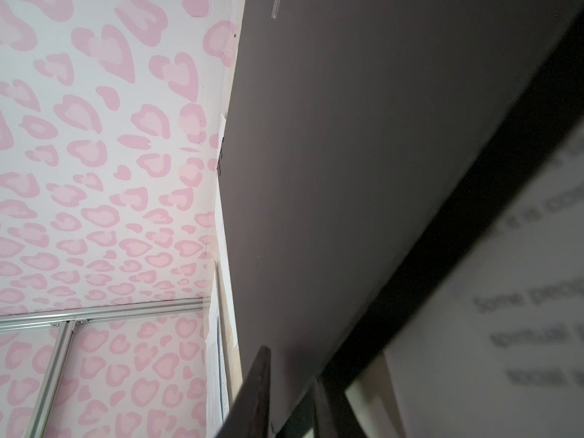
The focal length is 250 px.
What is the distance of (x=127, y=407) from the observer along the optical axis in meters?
0.674

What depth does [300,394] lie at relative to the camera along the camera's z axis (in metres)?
0.090

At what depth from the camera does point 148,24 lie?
0.351 metres

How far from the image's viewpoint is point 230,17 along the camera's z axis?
367 millimetres

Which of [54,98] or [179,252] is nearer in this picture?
[54,98]

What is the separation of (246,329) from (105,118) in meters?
0.459

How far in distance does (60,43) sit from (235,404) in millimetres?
503

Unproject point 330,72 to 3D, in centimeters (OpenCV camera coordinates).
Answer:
(1.2, -4.3, 7.7)

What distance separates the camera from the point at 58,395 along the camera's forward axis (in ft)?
2.122

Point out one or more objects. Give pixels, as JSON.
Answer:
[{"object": "folder", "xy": [356, 152]}]

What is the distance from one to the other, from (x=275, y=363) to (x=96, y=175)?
557mm

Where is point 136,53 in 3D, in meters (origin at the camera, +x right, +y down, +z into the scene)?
(-0.237, -0.236, 0.371)

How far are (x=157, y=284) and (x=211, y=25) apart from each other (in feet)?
2.274

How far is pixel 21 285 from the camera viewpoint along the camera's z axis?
635 mm

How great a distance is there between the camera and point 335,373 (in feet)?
0.262

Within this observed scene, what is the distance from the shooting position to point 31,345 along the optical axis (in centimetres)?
68.8

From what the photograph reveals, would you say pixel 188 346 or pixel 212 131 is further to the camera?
pixel 188 346

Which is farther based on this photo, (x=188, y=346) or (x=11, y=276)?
(x=188, y=346)
